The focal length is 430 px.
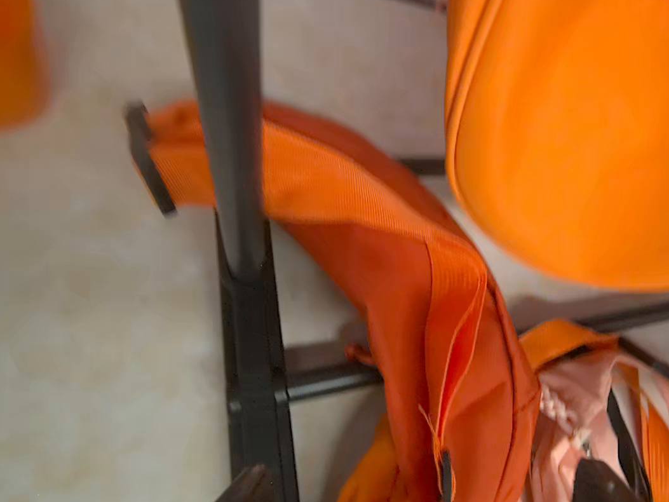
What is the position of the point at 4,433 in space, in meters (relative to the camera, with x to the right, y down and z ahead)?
(-0.183, 0.098, 0.287)

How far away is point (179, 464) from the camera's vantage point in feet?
0.948

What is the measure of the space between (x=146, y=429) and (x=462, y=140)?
25.4 cm

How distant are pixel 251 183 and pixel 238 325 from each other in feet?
0.392

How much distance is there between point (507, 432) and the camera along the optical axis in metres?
0.238

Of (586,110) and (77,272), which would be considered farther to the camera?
(77,272)

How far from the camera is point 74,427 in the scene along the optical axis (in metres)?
0.291

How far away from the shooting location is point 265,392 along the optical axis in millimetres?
274

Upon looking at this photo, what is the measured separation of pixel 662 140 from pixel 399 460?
210 mm

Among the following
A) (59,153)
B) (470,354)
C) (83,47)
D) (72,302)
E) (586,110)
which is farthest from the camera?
(83,47)

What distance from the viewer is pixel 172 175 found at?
0.898 feet

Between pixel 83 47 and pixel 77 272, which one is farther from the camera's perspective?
pixel 83 47

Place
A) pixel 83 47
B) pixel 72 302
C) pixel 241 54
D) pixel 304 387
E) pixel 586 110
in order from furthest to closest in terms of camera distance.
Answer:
1. pixel 83 47
2. pixel 72 302
3. pixel 304 387
4. pixel 586 110
5. pixel 241 54

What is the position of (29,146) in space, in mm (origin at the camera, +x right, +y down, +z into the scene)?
(-212, -70, 357)

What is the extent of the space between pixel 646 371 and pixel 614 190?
22.0cm

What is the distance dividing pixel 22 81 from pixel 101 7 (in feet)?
0.429

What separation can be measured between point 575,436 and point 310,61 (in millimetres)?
376

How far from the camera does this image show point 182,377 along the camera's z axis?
30.8 centimetres

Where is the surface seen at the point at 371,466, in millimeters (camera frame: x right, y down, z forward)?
(25, 122, 259)

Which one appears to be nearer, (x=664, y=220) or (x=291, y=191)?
(x=664, y=220)

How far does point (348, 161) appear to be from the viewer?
0.248 meters

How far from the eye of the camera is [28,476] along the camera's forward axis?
28.0 centimetres

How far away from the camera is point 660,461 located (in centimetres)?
30.0
